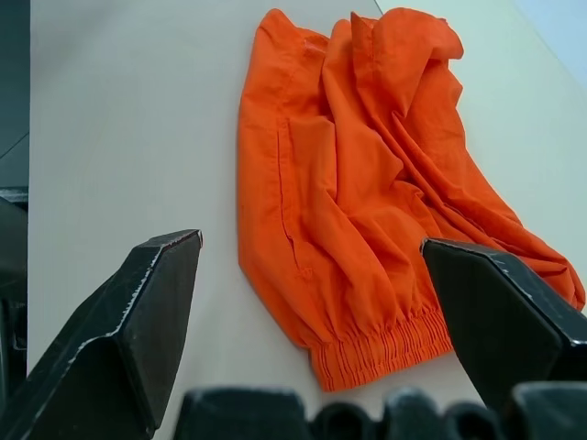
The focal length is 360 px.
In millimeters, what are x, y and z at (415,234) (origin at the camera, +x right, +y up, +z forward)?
(90, -10, 258)

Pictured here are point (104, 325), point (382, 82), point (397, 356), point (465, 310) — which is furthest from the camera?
point (382, 82)

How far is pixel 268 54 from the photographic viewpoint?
0.324 meters

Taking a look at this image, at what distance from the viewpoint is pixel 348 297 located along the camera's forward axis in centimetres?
20.9

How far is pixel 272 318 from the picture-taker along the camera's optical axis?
229mm

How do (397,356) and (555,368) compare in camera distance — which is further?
(397,356)

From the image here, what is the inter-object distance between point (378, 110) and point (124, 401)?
0.291 metres

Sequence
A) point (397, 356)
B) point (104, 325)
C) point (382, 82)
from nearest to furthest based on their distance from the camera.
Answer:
point (104, 325)
point (397, 356)
point (382, 82)

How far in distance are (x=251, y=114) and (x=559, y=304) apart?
0.851 feet

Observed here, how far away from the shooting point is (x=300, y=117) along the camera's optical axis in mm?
297

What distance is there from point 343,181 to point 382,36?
13.2cm

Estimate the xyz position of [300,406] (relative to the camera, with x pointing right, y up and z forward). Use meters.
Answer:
(0.002, -0.028, 0.053)

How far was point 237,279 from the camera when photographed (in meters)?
0.235

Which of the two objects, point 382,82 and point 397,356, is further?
point 382,82

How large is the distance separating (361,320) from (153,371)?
15.9cm

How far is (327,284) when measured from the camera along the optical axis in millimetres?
214

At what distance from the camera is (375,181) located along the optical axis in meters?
0.283

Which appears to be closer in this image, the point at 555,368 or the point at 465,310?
the point at 555,368

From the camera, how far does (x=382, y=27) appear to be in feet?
0.970

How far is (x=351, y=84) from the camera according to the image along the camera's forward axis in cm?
31.4

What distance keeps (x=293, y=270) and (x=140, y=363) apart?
0.161m

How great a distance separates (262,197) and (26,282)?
0.465 feet

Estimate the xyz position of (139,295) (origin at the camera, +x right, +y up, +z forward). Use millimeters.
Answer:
(-26, -13, 62)
